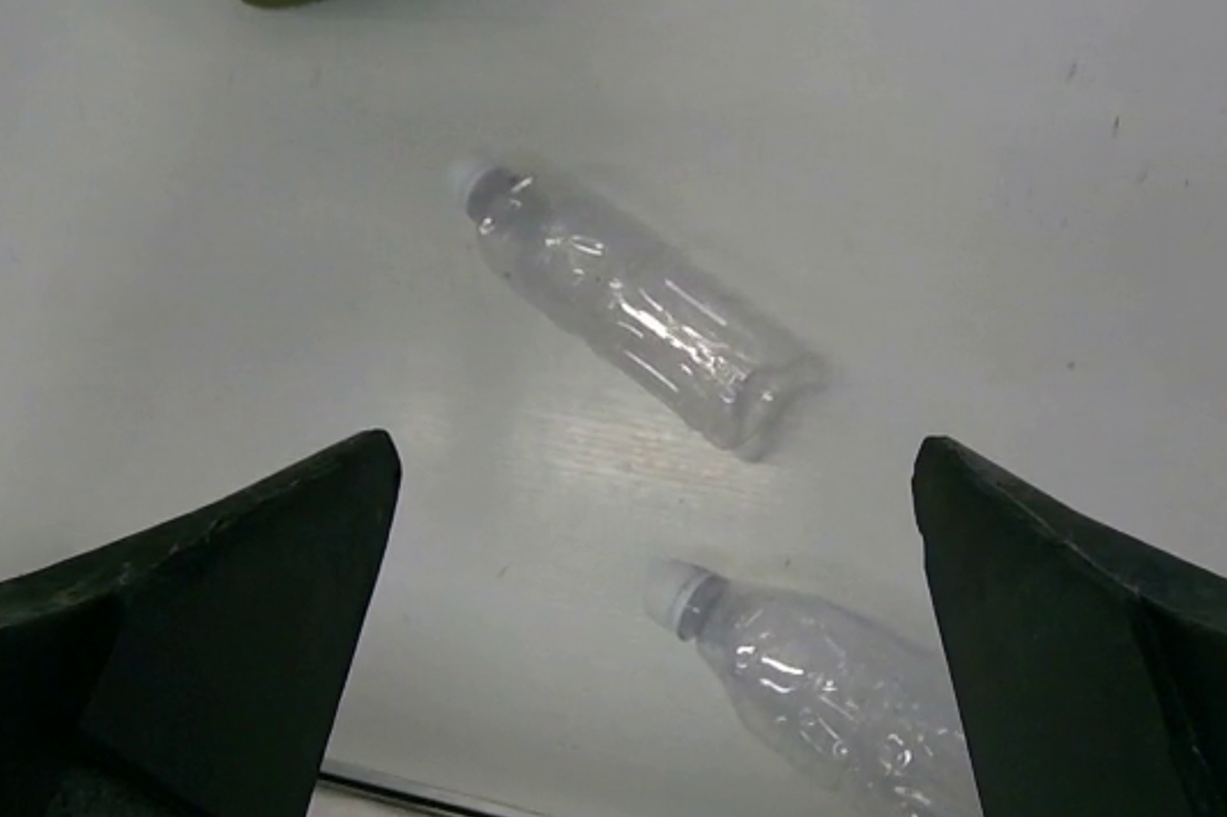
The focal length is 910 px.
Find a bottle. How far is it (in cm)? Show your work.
Position in the image: (852, 703)
Edges: (799, 770), (892, 635)
Size in the image = √((892 − 799)² + (770 − 635)²) = 164 px
True size ≈ 7.4 cm
Depth = focal length × true size / size in the image = 910 × 7.4 / 164 = 41.1 cm
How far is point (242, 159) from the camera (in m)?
0.551
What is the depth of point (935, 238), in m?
0.445
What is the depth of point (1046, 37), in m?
0.454
